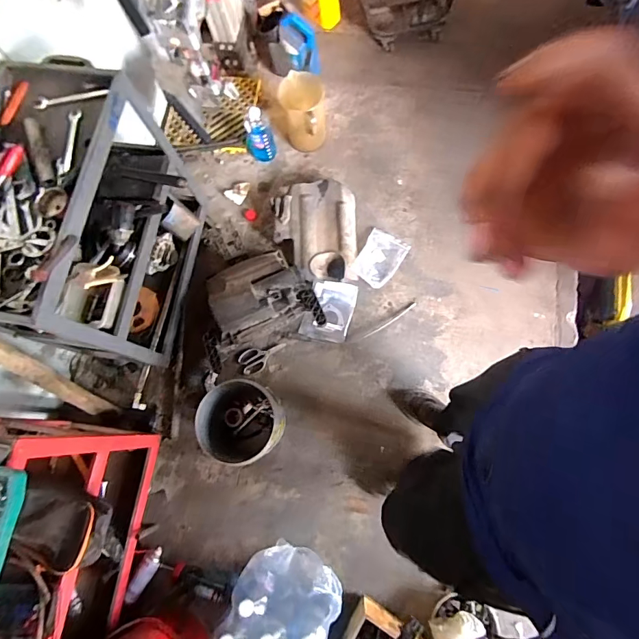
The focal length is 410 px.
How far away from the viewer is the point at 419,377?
1.42m

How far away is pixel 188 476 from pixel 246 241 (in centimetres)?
85.0

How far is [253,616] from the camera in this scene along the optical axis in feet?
3.46

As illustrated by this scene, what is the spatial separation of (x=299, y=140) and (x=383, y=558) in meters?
1.52

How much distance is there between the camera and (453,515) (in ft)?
2.26

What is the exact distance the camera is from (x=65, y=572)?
0.91m

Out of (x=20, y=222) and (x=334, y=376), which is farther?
(x=334, y=376)

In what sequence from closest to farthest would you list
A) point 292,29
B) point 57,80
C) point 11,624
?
1. point 11,624
2. point 57,80
3. point 292,29

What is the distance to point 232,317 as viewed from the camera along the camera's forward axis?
1.34 metres

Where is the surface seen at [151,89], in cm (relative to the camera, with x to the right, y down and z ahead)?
(-56.2, -77.2, 138.0)

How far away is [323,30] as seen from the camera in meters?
1.72

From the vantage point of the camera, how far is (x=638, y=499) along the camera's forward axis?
0.36 metres

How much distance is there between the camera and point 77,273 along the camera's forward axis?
44.27 inches

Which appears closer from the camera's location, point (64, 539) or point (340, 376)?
point (64, 539)

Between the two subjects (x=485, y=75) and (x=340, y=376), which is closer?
(x=340, y=376)

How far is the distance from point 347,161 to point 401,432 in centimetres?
102.7

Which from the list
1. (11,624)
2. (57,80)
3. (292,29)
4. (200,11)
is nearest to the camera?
(11,624)

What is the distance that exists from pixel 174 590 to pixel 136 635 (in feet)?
0.52

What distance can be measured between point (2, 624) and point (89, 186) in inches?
39.90

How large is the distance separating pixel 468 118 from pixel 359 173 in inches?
19.96

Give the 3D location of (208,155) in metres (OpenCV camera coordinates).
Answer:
(-0.448, -0.662, 1.665)

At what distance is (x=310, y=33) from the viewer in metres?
1.53

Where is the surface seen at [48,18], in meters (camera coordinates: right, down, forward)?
(-0.818, -0.909, 1.241)
